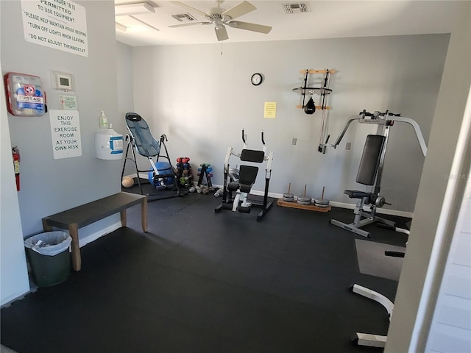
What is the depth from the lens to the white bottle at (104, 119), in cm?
278.3
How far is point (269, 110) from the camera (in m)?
4.707
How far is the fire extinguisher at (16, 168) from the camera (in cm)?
199.7
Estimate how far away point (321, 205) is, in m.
4.371
